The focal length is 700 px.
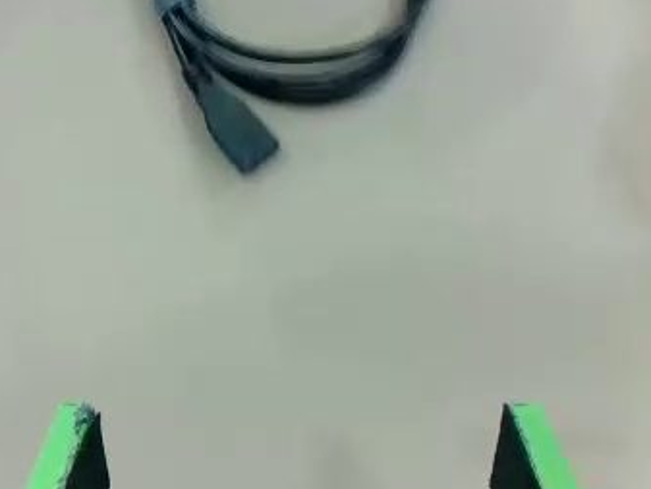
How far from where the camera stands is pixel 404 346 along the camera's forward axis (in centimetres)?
33.8

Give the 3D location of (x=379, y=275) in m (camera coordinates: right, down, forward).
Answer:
(0.026, 0.015, 0.340)

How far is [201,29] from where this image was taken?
32.2 cm

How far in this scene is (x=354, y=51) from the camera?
34.1cm

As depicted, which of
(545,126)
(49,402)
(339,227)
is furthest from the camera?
(545,126)

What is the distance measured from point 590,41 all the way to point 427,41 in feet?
0.34

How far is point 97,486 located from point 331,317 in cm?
21.3

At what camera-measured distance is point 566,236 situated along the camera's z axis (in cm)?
36.1

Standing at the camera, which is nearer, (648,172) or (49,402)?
(49,402)

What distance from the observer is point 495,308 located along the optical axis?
1.143 feet

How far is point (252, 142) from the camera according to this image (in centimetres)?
31.9

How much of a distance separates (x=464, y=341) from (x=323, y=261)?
3.21 inches

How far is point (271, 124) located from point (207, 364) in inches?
4.71

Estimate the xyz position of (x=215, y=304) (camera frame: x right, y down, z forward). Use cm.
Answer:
(-5.1, 2.8, 32.4)

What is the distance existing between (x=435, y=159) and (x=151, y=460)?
0.667ft

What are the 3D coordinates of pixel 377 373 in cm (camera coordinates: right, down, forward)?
(2.6, 6.2, 33.4)

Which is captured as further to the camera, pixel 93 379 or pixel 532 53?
pixel 532 53

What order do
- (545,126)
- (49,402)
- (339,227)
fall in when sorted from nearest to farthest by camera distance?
(49,402), (339,227), (545,126)

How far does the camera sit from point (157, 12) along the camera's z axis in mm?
322

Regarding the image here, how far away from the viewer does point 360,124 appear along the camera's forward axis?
1.139ft

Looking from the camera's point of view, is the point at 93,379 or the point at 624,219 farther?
the point at 624,219

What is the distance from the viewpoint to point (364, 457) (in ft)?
1.08

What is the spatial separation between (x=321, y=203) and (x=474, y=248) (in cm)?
8.1
